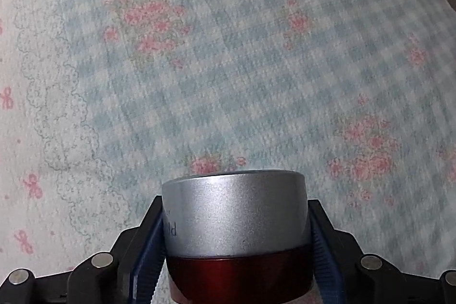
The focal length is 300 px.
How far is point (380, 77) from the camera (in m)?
0.188
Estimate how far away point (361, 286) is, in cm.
6.9
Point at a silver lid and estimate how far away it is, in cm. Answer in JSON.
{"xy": [250, 212], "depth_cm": 8.4}
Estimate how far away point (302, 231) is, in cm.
9.2
